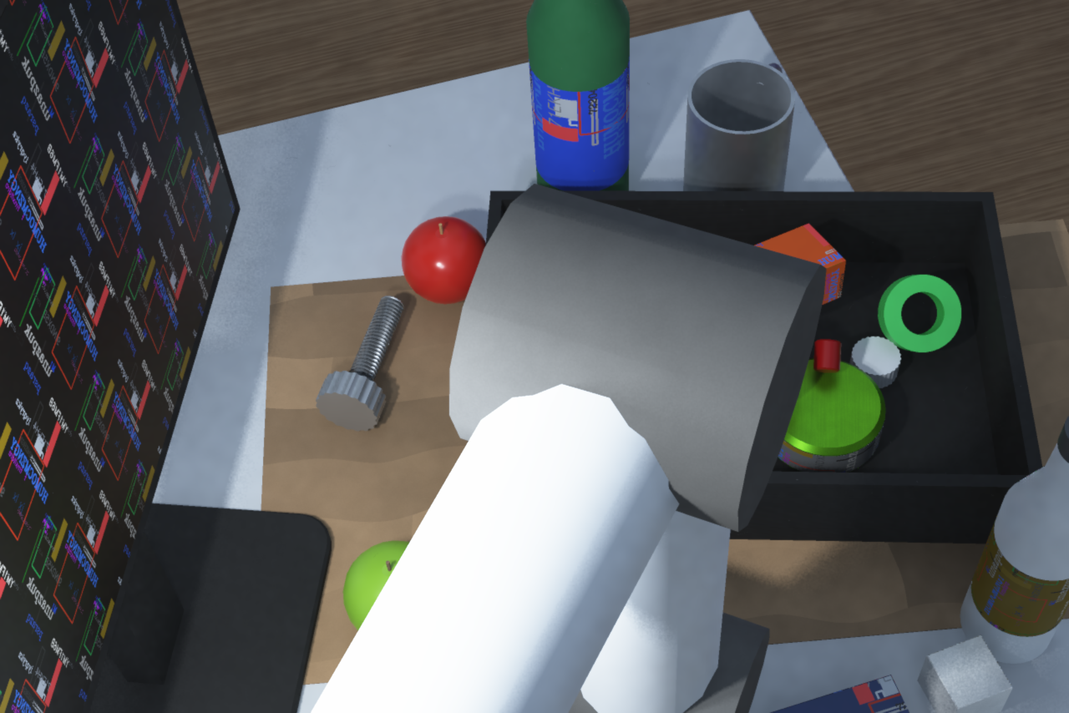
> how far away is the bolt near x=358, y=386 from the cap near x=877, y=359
Roughly 38.2 cm.
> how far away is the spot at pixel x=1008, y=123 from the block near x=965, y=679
Roughly 181.1 cm.
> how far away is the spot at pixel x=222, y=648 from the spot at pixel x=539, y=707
Roughly 55.0 cm.
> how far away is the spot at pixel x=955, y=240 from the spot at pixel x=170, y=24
Roughly 61.2 cm.
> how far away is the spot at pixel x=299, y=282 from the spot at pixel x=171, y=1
Roughly 34.1 cm.
